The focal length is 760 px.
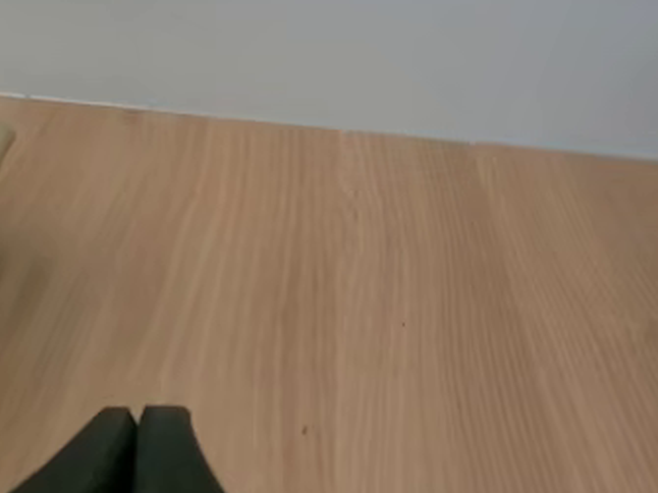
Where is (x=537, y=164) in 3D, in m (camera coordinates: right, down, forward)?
(0.124, -0.050, 0.480)

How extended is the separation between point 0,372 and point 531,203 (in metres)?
0.295

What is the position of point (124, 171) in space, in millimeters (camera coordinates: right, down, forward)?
(-115, -42, 417)

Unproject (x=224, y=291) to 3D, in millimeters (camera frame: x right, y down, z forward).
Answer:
(-47, 20, 343)

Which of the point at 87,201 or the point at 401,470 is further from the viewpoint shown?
the point at 87,201

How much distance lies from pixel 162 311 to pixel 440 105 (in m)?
0.239

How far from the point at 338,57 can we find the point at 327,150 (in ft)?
0.185

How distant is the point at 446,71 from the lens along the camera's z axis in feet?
1.538

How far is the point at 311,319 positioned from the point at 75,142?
7.79 inches

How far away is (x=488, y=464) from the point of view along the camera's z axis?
0.284 m

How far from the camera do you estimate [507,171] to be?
468 mm

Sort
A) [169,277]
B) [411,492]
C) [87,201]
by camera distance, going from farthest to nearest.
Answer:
[87,201], [169,277], [411,492]

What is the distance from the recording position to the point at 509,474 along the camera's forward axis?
0.283 meters

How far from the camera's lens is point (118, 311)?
323mm

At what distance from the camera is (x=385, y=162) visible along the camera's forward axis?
46.0cm

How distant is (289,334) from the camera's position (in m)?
0.325

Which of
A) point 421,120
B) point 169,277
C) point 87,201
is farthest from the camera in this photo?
point 421,120

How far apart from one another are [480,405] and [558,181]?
0.202 m

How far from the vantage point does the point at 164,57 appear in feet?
1.517

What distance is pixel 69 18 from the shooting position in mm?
448

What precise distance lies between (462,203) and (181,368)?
0.655 feet

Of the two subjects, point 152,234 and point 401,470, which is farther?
point 152,234

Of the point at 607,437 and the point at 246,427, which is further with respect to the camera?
the point at 607,437
